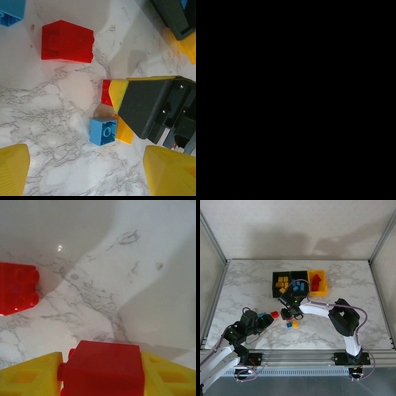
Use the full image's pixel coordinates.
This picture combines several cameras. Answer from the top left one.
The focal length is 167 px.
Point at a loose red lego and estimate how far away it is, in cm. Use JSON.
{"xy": [67, 41], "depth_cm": 14.2}
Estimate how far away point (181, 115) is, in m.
0.14
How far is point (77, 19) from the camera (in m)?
0.18
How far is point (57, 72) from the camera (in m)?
0.18
